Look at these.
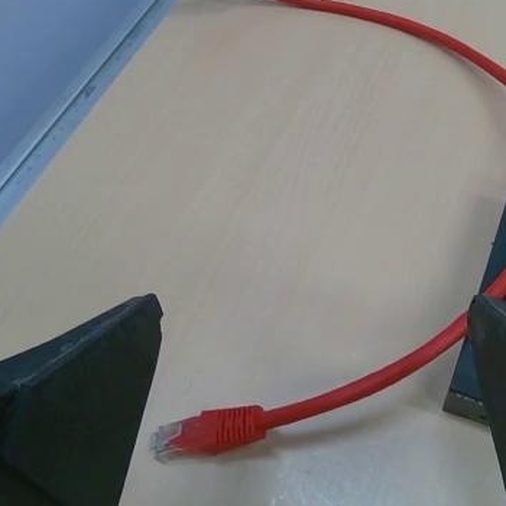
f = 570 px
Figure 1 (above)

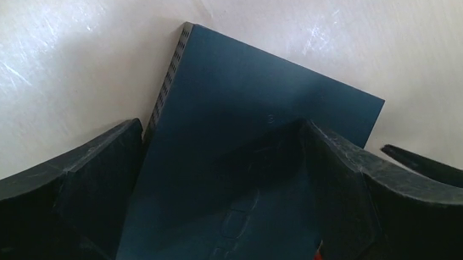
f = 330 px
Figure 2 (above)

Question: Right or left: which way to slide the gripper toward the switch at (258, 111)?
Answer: right

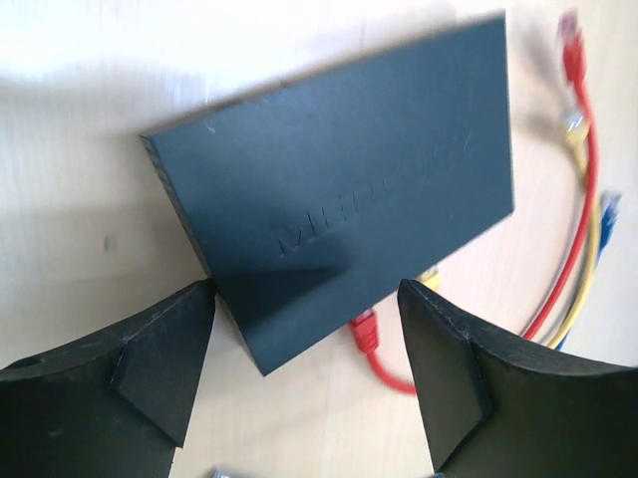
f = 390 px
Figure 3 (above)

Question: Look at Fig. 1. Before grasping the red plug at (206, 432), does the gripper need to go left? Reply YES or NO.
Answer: YES

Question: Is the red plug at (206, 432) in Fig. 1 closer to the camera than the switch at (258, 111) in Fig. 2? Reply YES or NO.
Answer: NO

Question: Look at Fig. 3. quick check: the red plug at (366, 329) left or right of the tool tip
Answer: right

